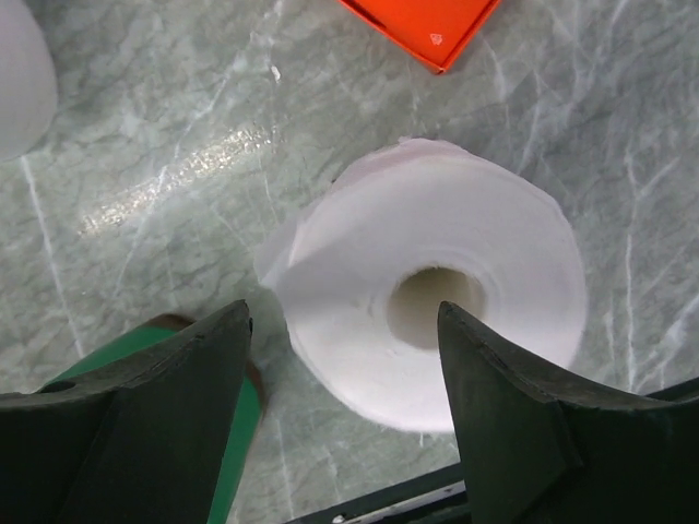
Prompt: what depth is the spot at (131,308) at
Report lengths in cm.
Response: 27.5

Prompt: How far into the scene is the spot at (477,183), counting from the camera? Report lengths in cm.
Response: 14.0

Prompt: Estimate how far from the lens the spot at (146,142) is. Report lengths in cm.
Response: 24.3

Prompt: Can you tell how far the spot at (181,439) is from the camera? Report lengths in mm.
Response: 92

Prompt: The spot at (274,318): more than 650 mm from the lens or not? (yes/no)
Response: no

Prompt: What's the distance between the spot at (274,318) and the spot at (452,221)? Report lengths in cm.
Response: 16.2

